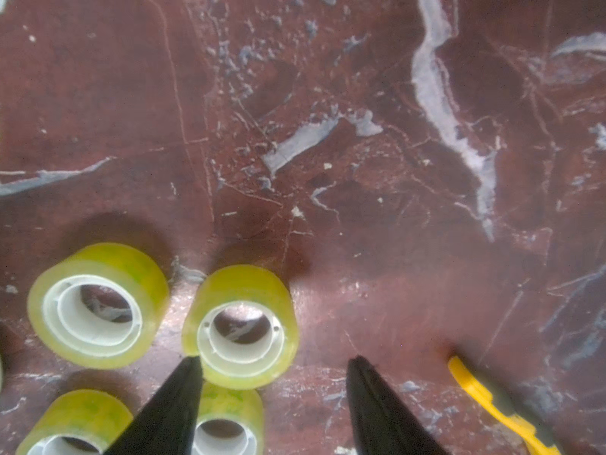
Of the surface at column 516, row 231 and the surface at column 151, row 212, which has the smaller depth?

surface at column 151, row 212

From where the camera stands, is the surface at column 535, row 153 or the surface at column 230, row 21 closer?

surface at column 230, row 21

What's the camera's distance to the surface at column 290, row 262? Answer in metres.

0.119

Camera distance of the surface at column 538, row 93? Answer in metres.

0.117

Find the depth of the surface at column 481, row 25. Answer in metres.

0.106

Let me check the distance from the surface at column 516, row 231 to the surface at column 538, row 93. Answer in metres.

0.056

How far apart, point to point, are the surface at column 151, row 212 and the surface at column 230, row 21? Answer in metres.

0.075

